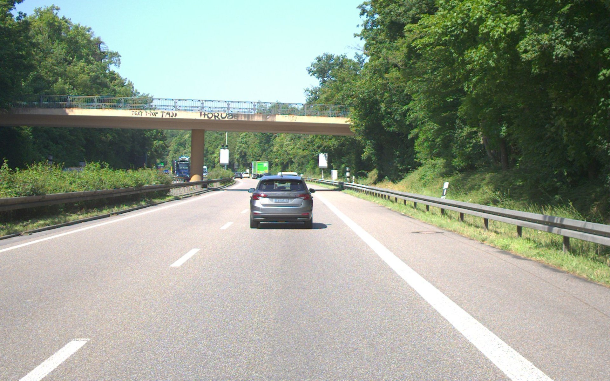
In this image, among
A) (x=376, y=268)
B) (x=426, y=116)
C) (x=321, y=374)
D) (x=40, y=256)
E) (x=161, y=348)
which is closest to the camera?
(x=321, y=374)

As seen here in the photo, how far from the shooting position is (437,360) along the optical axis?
9.06 metres

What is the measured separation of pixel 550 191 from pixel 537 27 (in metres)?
11.8

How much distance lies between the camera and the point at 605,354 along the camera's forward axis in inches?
371

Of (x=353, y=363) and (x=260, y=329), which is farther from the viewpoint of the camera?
(x=260, y=329)

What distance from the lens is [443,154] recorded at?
6930 cm

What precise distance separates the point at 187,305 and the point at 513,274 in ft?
20.3

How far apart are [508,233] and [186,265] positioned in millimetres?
11244

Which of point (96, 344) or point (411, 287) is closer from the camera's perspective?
point (96, 344)

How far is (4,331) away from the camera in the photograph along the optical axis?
10336 mm

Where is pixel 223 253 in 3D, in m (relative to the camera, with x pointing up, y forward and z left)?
(-1.24, 20.28, 1.48)

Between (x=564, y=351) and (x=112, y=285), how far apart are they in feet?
22.9

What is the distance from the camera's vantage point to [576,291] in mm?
14304

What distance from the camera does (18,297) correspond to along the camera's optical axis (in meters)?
13.2

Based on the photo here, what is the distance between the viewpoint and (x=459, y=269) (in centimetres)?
1760

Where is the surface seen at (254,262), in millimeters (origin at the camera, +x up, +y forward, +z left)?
(-1295, 18798, 838)

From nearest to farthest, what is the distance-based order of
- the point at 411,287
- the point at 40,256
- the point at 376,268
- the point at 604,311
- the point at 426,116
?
the point at 604,311 < the point at 411,287 < the point at 376,268 < the point at 40,256 < the point at 426,116

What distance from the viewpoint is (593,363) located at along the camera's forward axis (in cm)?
890

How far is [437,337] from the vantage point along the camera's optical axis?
10.2 meters

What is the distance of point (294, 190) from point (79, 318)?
16813 mm

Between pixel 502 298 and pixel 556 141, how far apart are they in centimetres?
2579

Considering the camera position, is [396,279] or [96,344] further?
[396,279]

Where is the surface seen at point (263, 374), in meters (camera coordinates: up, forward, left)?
(-1.43, 8.31, 0.30)
